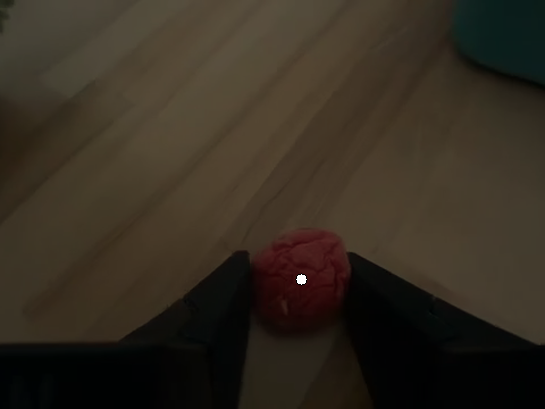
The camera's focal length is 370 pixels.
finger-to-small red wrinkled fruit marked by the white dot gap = 1.6 cm
